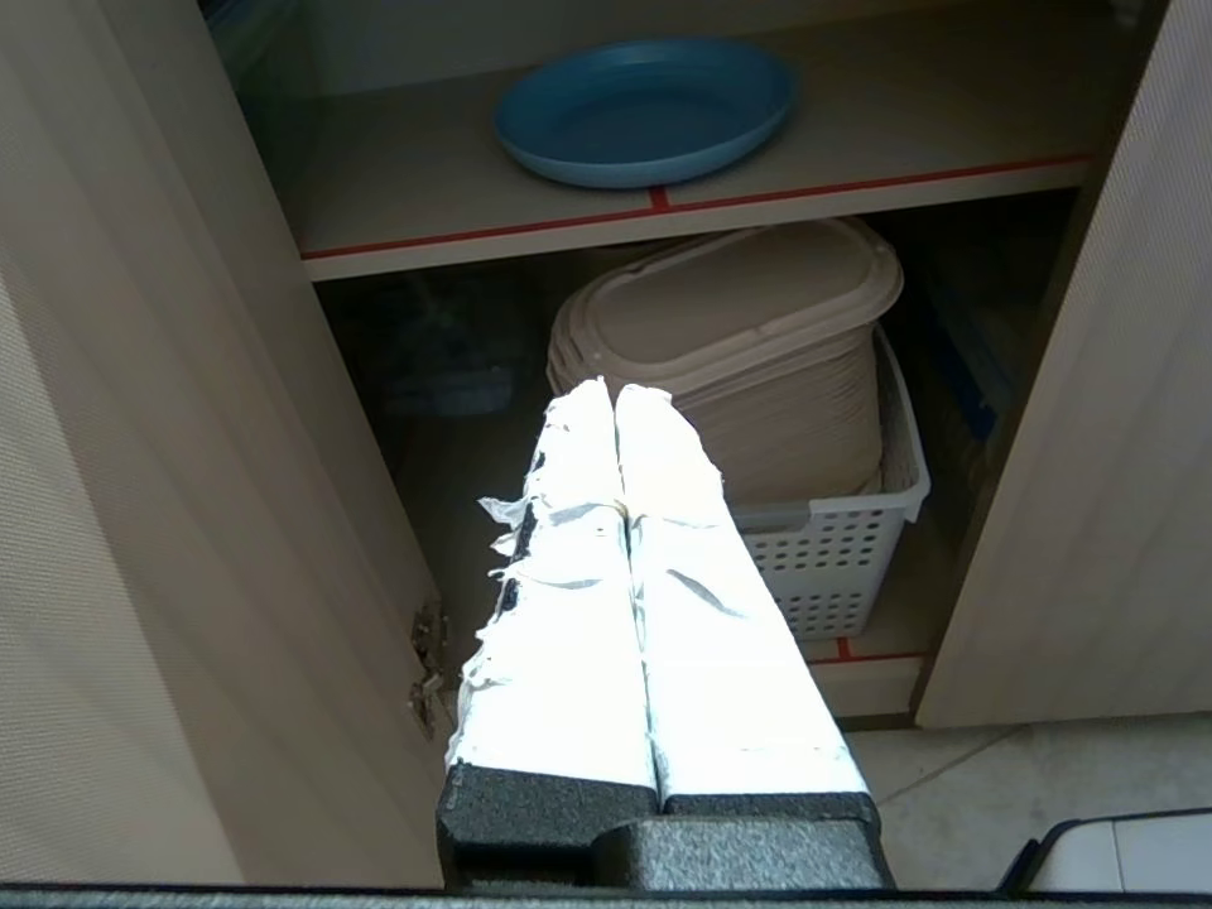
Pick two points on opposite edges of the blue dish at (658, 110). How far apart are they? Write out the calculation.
Real size ≈ 19.5 cm
Opposite edges: (497, 131), (793, 94)
Size in the image = √((793 − 497)² + (131 − 94)²) = 298 px
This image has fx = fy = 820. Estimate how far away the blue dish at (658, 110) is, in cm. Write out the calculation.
Depth = focal length × real size ÷ size in the image = 820 × 19.5 ÷ 298 = 53.7 cm
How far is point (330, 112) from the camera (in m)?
0.67
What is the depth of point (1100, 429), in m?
0.45
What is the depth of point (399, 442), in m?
1.01
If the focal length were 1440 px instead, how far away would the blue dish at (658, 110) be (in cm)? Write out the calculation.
Depth = focal length × real size ÷ size in the image = 1440 × 19.5 ÷ 298 = 94.2 cm
